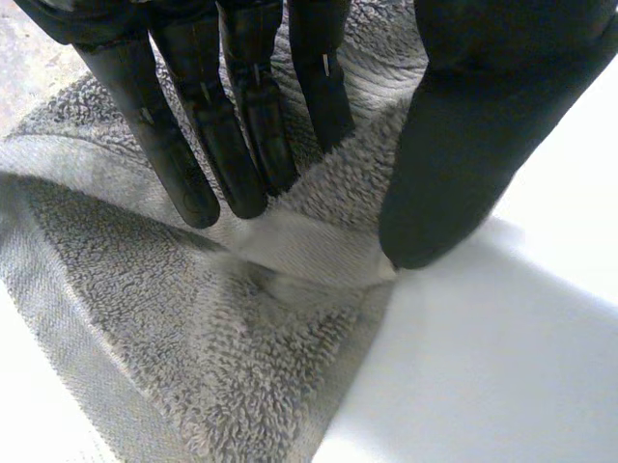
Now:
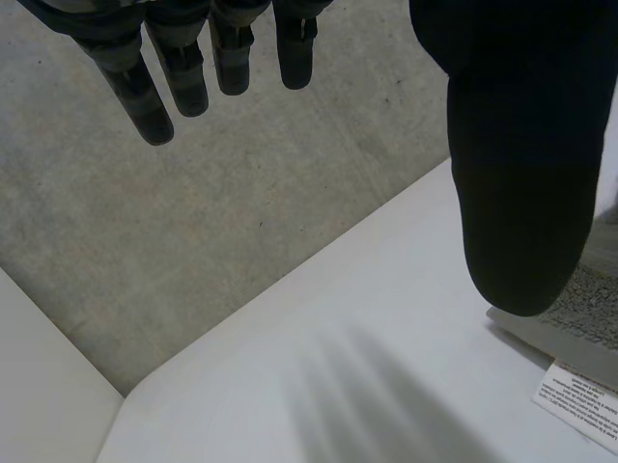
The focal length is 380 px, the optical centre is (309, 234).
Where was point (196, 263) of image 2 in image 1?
out of view
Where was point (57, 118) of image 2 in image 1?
out of view
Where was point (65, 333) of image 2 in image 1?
out of view
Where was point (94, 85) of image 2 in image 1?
out of view
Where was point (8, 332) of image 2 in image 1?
out of view
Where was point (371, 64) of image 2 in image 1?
out of view
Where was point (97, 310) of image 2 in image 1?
out of view
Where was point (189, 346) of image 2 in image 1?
out of view
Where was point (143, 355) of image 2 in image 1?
out of view
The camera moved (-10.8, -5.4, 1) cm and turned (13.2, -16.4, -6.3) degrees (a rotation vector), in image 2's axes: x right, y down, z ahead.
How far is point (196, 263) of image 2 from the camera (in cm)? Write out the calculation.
In image 1: out of view, so can't triangulate
Depth ≈ 63.9 cm
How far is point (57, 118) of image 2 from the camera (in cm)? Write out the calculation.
In image 1: out of view, so can't triangulate
Depth ≈ 56.5 cm
